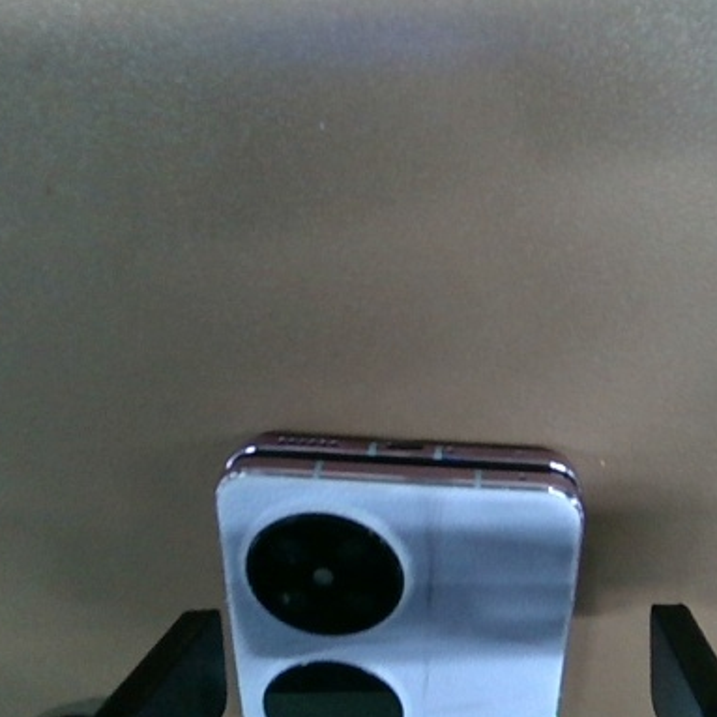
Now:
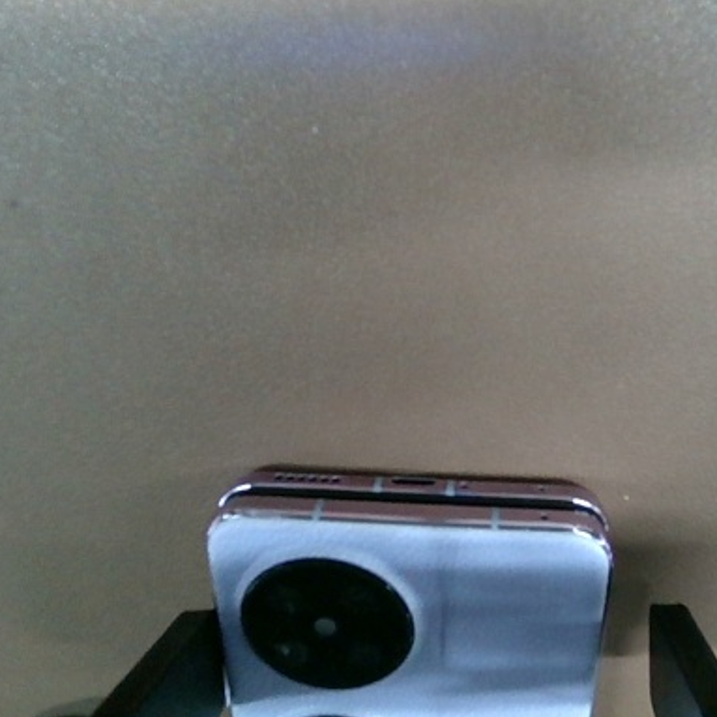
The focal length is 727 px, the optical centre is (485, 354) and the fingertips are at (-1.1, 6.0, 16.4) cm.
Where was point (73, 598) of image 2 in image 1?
[94, 557]
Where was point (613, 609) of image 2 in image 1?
[586, 566]
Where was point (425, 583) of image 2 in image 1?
[414, 537]
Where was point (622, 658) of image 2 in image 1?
[594, 615]
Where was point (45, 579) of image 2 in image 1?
[68, 539]
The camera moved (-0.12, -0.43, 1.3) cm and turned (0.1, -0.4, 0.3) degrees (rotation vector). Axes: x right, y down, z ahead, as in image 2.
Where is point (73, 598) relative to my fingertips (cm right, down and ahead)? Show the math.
Match in image 1: (94, 557)
Lens distortion: small
With the camera's turn undone = (94, 557) rotated by (-0.1, 0.4, -0.3) degrees = (101, 560)
Parallax in y = 560 − 598 = -38 px
Pixels from centre = 560 − 354 = 206 px
Depth = (focal length × move down − pixels from centre × move ahead) ÷ parallax = (727 × (-0.43) − 206 × 1.3) ÷ (-38) = (-312.61 − 267.8) ÷ (-38) = -580.41 ÷ (-38) = 15.3 cm
Right of the camera = (x − centre x) × depth ÷ focal length = (73 − 485) × 15.3 ÷ 727 = -8.7 cm
Down from the camera = (y − centre y) × depth ÷ focal length = (598 − 354) × 15.3 ÷ 727 = 5.1 cm
From the fingertips = (right, down, depth) − fingertips = (-8.7, 5.1, 15.3) − (-1.1, 6.0, 16.4) = (-7.6, -0.9, -1.1) cm
Between the fingers? no
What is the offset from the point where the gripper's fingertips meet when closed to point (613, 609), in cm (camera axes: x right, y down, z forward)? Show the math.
Match in image 1: (586, 566)
Lens distortion: small
With the camera's turn undone = (586, 566) rotated by (-0.1, 0.4, -0.3) degrees = (592, 567)
Parallax in y = 567 − 609 = -42 px
Pixels from centre = 567 − 354 = 213 px
Depth = (focal length × move down − pixels from centre × move ahead) ÷ parallax = (727 × (-0.43) − 213 × 1.3) ÷ (-42) = (-312.61 − 276.9) ÷ (-42) = -589.51 ÷ (-42) = 14.0 cm
Right of the camera = (x − centre x) × depth ÷ focal length = (613 − 485) × 14.0 ÷ 727 = 2.5 cm
Down from the camera = (y − centre y) × depth ÷ focal length = (609 − 354) × 14.0 ÷ 727 = 4.9 cm
From the fingertips = (right, down, depth) − fingertips = (2.5, 4.9, 14.0) − (-1.1, 6.0, 16.4) = (3.6, -1.1, -2.4) cm
Between the fingers? maybe
